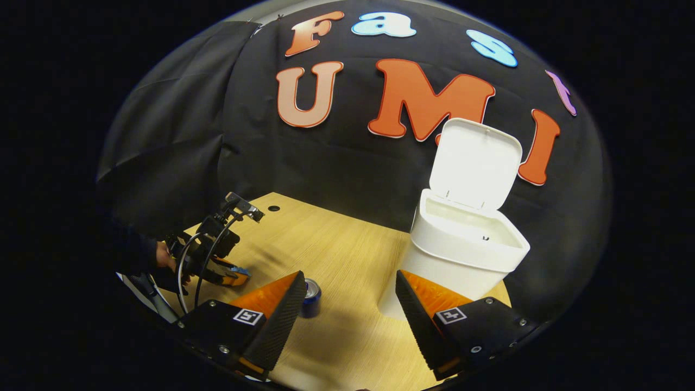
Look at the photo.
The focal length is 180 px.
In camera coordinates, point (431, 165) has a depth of 43.5 cm.
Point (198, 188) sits 64.1 cm from the camera.
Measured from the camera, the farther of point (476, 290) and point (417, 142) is point (417, 142).
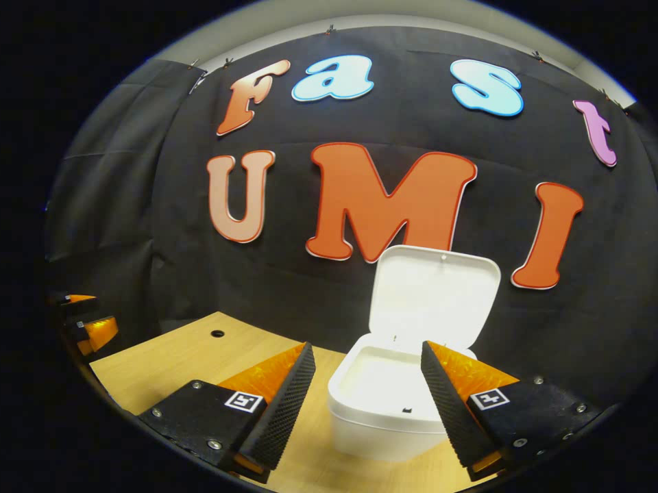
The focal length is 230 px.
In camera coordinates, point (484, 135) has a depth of 29.5 cm.
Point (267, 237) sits 52.4 cm from the camera.
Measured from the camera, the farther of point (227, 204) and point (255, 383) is point (227, 204).
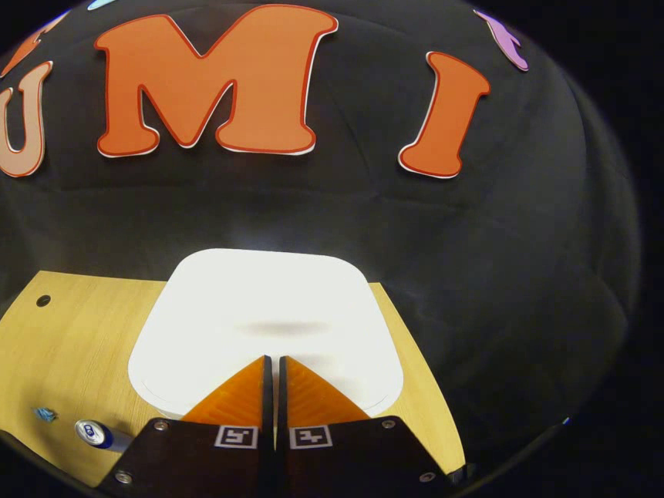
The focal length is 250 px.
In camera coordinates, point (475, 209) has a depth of 49.7 cm.
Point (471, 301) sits 62.6 cm from the camera.
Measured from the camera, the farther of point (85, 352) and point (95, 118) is point (85, 352).
